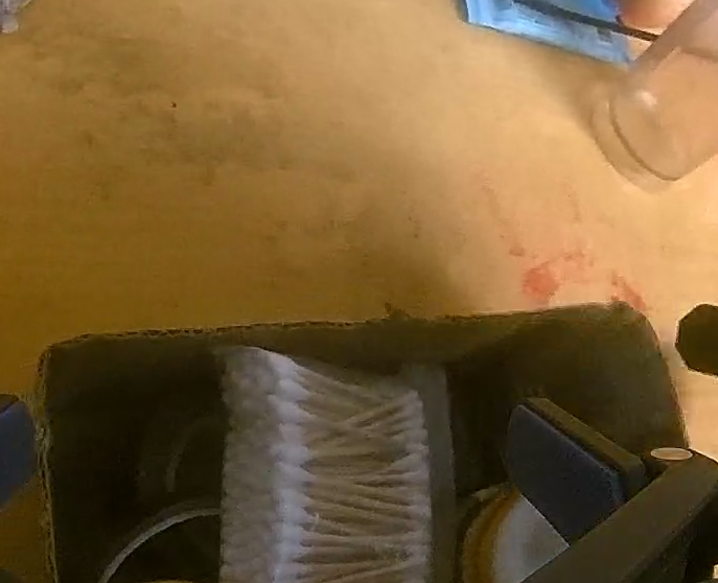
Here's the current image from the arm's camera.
| point (82, 321) depth value | 245 millimetres |
| excess range of point (592, 153) relative to point (236, 319) | 81 millimetres |
| depth to point (635, 286) | 320 millimetres |
| depth to point (663, 72) | 308 millimetres |
| range point (82, 321) to point (635, 286) | 223 millimetres |
| point (615, 41)/point (460, 243) closer to camera | point (460, 243) |
| Euclidean point (236, 319)–point (460, 243) | 94 millimetres |
